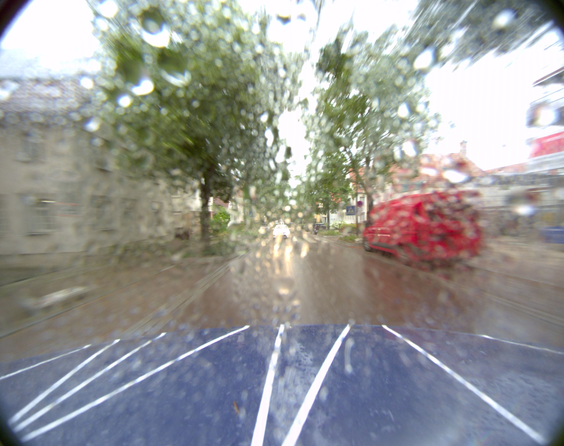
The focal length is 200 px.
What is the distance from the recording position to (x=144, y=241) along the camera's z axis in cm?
1112

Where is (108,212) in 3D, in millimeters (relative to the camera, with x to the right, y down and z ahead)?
(-7849, -566, 8899)

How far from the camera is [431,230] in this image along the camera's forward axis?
596 cm

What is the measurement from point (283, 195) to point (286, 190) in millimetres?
1242

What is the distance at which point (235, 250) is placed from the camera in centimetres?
1027

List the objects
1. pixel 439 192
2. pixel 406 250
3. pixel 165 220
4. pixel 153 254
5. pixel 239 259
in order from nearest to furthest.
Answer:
pixel 406 250 → pixel 239 259 → pixel 153 254 → pixel 165 220 → pixel 439 192

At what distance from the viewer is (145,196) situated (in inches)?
446

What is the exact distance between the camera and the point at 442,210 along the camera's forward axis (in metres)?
6.98

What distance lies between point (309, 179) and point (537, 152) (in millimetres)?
12734

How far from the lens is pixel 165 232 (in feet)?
43.9

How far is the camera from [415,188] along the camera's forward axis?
19.5 metres

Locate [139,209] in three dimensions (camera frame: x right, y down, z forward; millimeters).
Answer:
(-7797, -872, 10757)

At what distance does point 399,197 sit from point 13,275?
27.1 meters

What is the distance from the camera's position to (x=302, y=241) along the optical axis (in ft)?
59.3

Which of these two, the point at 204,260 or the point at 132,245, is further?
the point at 132,245

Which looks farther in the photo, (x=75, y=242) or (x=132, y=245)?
(x=132, y=245)

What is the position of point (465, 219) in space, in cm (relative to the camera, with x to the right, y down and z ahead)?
(570, -17, 617)

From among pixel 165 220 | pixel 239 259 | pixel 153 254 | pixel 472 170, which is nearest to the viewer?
pixel 239 259

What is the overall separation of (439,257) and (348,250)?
647 cm

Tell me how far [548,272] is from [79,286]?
13492mm

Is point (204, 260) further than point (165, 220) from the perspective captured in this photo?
No

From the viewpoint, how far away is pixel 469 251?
19.1 ft

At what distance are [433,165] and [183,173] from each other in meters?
29.0
